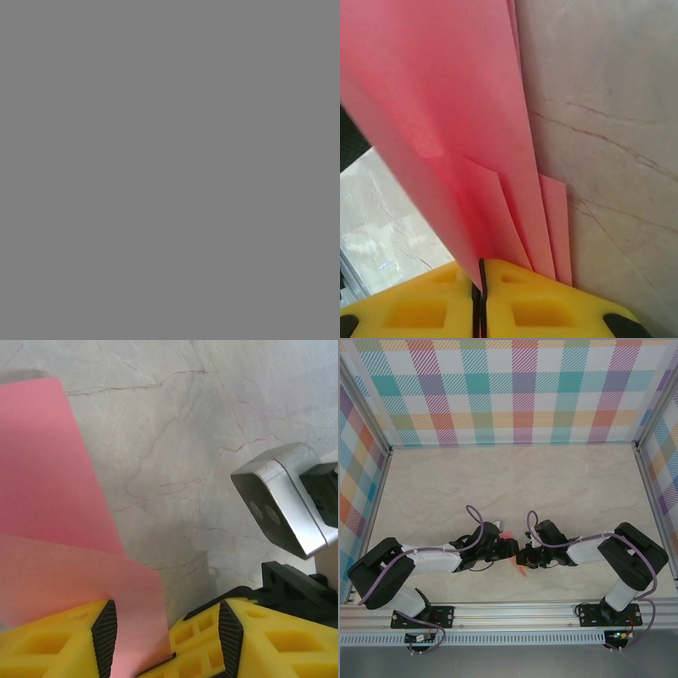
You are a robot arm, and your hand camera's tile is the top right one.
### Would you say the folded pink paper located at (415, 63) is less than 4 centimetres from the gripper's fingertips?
Nope

